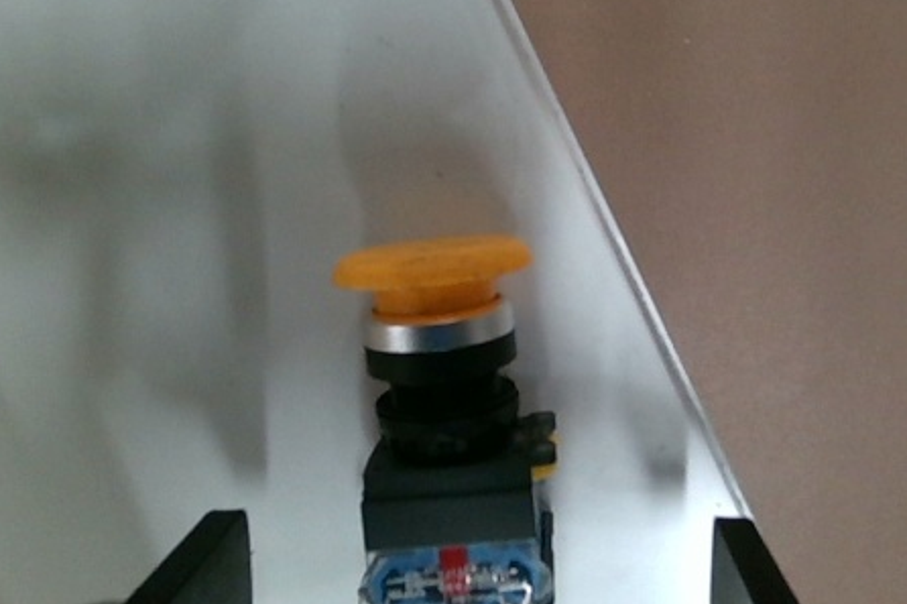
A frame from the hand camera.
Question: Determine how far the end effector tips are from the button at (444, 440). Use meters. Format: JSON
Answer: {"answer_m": 0.029}

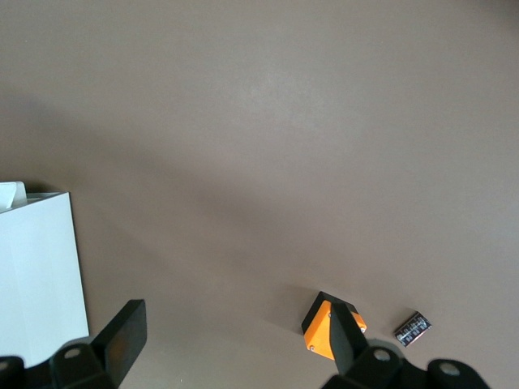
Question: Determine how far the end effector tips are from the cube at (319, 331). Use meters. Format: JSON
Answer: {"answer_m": 0.387}

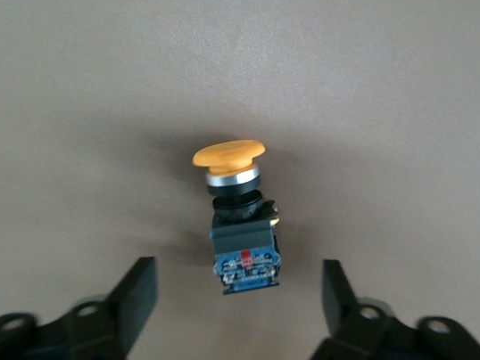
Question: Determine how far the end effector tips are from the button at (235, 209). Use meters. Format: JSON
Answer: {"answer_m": 0.032}

